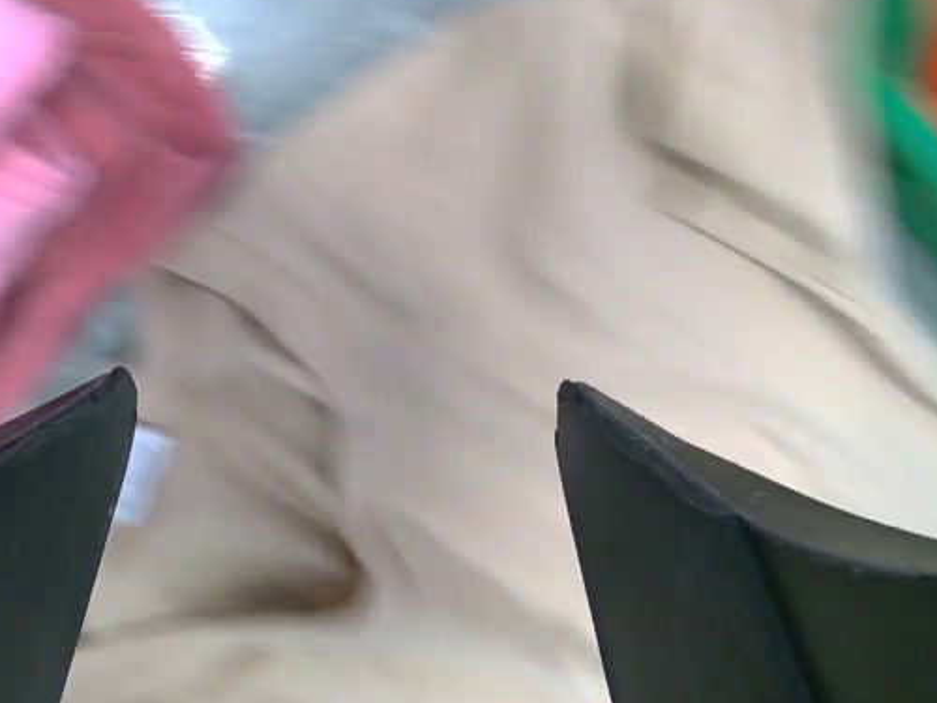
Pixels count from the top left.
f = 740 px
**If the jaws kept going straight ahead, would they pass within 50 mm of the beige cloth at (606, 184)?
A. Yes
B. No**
B

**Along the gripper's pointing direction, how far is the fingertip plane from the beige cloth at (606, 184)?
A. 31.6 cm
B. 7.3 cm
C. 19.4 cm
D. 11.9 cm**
D

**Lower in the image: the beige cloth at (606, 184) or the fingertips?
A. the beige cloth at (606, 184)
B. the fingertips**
B

